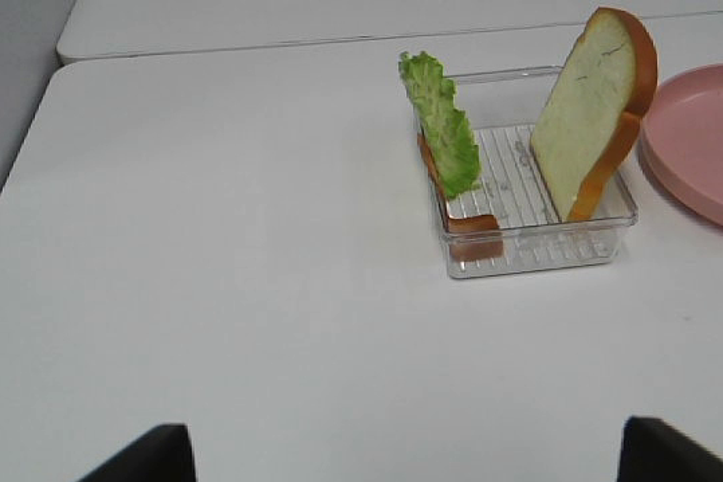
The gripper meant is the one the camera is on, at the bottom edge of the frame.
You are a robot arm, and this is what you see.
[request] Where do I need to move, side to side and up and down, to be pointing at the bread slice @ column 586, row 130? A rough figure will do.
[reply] Getting the TCP in line with the bread slice @ column 586, row 130 takes 14 centimetres to the right and 1 centimetre up.
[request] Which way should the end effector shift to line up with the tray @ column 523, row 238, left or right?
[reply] For alignment with the tray @ column 523, row 238, the direction of travel is right.
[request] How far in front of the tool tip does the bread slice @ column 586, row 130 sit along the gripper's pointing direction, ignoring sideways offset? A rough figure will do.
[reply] The approach depth from the fingertips to the bread slice @ column 586, row 130 is about 38 centimetres.
